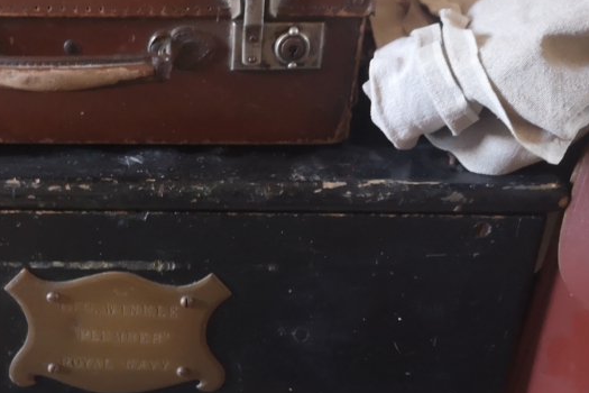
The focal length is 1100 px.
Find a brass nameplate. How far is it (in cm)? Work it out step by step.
Location: (118, 332)
Edges: (28, 328), (204, 335)
Span in pixels = √((204 - 28)² + (335 - 328)²) = 176 px
Real span ≈ 12.0 cm
Depth = focal length × real span / span in pixels = 1100 × 12.0 / 176 = 75.0 cm
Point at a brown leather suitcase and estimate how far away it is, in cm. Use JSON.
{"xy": [71, 12], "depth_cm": 68.0}
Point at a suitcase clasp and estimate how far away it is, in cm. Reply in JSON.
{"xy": [261, 5], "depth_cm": 67.2}
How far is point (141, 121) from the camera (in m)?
0.720
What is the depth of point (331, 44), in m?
0.695
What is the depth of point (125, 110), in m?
0.715
